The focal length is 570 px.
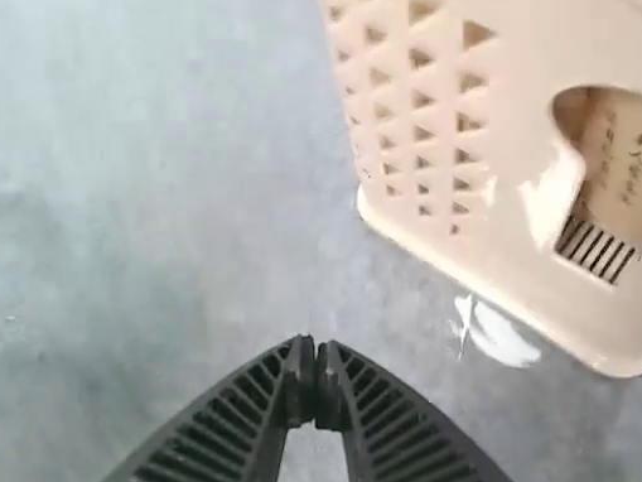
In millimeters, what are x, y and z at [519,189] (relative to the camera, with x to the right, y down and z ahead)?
(57, -15, 161)

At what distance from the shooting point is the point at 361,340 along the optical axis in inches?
9.25

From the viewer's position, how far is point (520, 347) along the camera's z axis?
222 mm

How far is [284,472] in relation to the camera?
215 millimetres

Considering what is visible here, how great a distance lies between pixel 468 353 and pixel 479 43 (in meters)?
0.135

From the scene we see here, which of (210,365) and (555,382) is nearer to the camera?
(555,382)

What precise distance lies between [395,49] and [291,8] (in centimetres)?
21.0

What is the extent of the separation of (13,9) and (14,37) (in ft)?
0.089

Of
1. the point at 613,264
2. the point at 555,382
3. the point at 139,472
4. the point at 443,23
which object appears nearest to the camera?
the point at 139,472

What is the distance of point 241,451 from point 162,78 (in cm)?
27.5

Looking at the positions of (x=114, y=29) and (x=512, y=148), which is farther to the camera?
(x=114, y=29)

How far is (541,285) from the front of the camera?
196 millimetres

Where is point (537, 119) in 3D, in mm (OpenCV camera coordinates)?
(51, -29, 133)

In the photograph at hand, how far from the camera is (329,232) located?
0.262 m

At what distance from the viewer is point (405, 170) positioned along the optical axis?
200mm

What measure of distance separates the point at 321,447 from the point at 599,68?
0.542 feet

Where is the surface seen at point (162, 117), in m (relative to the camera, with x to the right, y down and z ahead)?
(-0.085, -0.066, 0.315)

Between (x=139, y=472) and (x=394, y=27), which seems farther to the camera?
(x=394, y=27)

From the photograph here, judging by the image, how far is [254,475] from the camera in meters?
0.091

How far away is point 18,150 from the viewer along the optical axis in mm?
319

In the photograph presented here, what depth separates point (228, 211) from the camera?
0.278 meters

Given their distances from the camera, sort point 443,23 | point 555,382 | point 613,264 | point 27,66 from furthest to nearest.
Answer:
point 27,66
point 555,382
point 613,264
point 443,23

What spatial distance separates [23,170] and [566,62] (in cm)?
28.5
